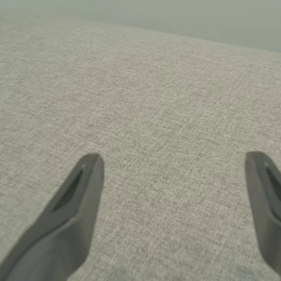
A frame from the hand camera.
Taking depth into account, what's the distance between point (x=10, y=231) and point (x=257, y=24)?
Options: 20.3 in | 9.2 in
20.3 in
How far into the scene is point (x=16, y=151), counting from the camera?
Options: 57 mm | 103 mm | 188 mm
188 mm
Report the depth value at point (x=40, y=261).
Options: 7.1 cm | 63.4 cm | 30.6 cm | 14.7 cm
7.1 cm
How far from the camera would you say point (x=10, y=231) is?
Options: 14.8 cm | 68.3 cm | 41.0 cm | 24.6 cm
14.8 cm
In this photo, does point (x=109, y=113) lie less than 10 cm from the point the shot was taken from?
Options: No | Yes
No
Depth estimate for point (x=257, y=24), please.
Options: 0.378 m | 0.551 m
0.551 m
